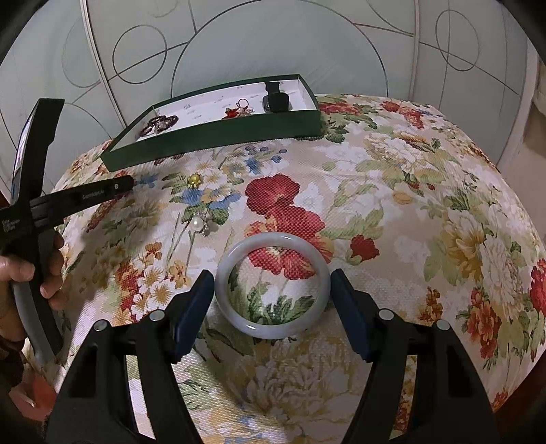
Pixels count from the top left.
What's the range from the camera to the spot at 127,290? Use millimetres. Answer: Approximately 130 millimetres.
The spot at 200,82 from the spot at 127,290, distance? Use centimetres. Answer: Approximately 41.0 centimetres.
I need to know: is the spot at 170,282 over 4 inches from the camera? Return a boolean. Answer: True
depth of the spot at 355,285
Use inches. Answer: Approximately 4.7 inches.
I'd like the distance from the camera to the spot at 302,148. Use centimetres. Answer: Approximately 21.8 centimetres.
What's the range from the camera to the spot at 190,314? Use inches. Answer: Approximately 3.1 inches.
